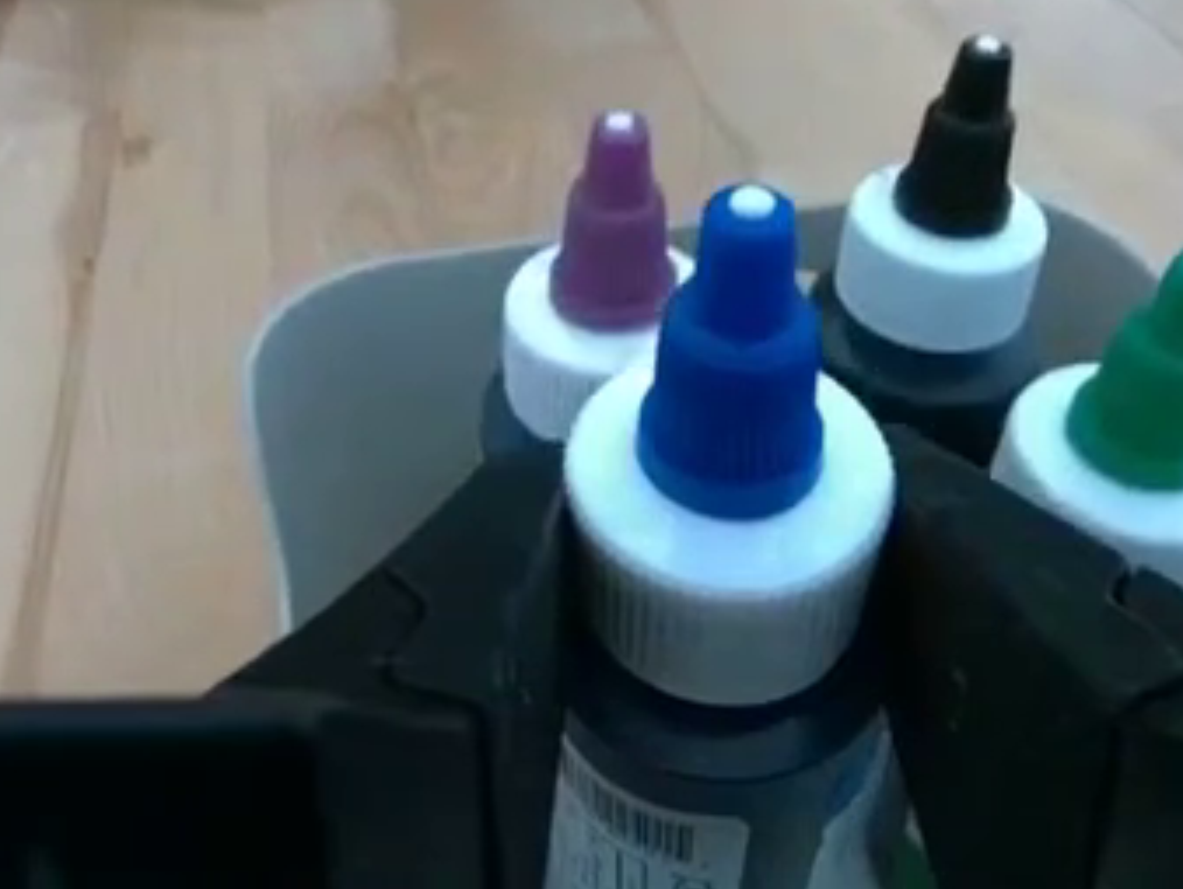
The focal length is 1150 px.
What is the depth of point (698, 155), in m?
0.353
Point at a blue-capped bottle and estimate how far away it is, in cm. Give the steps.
Pixel: (726, 463)
Edges: (579, 537), (876, 549)
Size in pixels = √((876 - 579)² + (549 - 537)²) = 297 px
True size ≈ 2.2 cm
Depth = focal length · true size / size in pixels = 1150 · 2.2 / 297 = 8.5 cm
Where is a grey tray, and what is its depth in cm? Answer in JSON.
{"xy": [376, 351], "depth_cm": 17.3}
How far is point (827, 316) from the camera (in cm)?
16.1
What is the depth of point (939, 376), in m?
0.153
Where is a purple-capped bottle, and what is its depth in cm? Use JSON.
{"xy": [586, 292], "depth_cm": 13.3}
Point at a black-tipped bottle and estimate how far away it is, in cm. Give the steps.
Pixel: (922, 292)
Edges: (857, 193), (1037, 273)
Size in pixels = √((1037 - 857)² + (273 - 193)²) = 197 px
True size ≈ 2.6 cm
Depth = focal length · true size / size in pixels = 1150 · 2.6 / 197 = 15.2 cm
